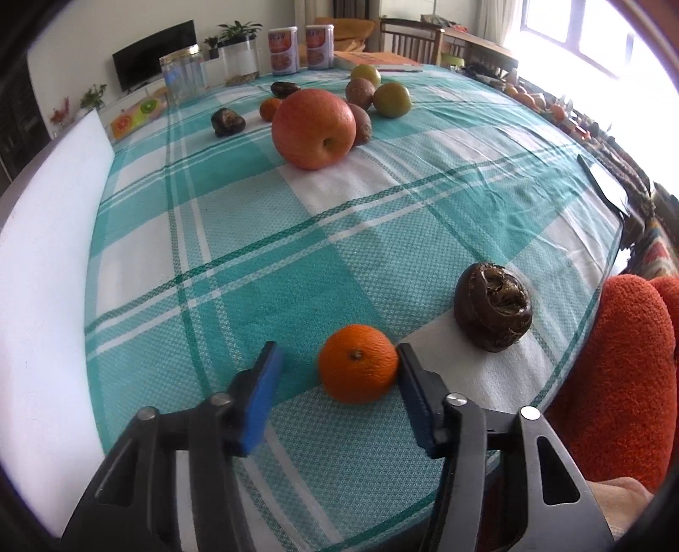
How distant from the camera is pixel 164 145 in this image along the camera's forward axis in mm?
266

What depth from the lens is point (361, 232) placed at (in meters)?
0.166

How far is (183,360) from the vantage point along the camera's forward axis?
11.9 cm

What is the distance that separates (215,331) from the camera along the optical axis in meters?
0.129

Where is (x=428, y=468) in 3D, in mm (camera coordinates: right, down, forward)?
(43, 86, 92)

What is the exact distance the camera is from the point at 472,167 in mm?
220

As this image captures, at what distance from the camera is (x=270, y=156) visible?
22.3 centimetres

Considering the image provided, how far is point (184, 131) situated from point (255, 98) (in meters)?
0.132

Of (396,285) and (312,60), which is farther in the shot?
(312,60)

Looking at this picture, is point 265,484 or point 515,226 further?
point 515,226

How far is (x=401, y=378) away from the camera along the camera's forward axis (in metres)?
0.102

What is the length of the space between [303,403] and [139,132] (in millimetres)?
521

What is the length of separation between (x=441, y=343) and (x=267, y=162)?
20.4cm

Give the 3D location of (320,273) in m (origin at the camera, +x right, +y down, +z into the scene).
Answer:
(-0.009, -0.005, 0.149)

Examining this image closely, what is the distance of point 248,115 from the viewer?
0.959 ft

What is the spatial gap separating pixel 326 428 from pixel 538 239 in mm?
210

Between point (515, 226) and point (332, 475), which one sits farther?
point (515, 226)
